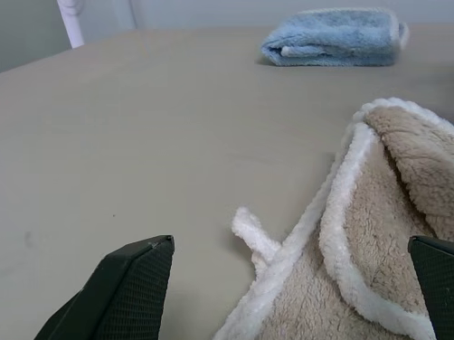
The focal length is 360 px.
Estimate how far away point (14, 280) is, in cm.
18.0
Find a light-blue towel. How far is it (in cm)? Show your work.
Pixel: (347, 36)
Opposite edges: (268, 37), (408, 37)
Size in pixels = 408 − 268 = 140 px
Real size ≈ 16.5 cm
Depth = focal length × real size / size in pixels = 360 × 16.5 / 140 = 42.4 cm
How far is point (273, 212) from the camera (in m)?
0.20
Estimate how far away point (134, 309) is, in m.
0.07
